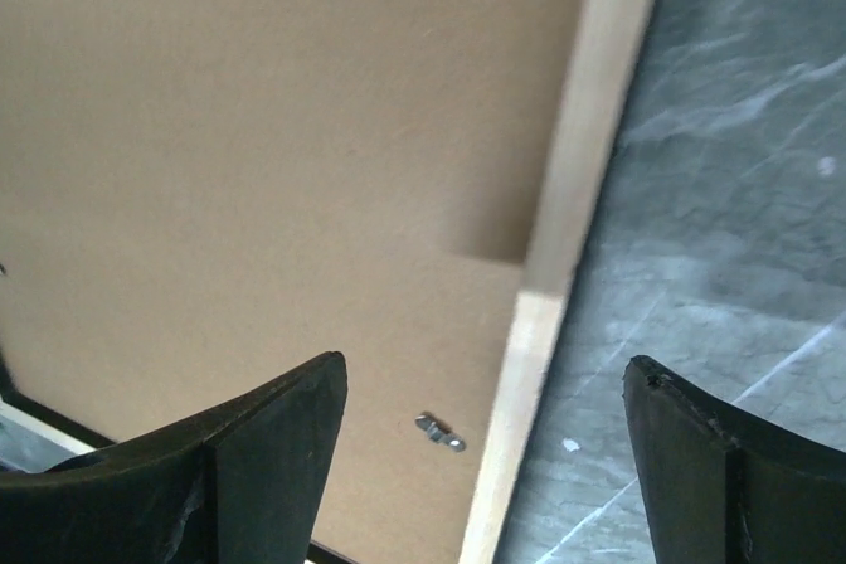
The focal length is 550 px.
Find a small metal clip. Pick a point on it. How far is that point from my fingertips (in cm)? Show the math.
Where the fingertips would meet: at (484, 366), depth ≈ 14.9 cm
Small metal clip: at (438, 432), depth ≈ 23.3 cm
Ahead = object depth - fingertip depth = 23.3 - 14.9 = 8.4 cm
Right of the fingertips ≈ -2.3 cm
Down from the fingertips ≈ 3.9 cm
Straight-line distance = √(ahead² + right² + down²) = √(8.4² + (-2.3)² + 3.9²) = 9.5 cm
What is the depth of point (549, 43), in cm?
15.2
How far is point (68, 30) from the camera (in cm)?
21.2
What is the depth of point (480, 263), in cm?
19.2
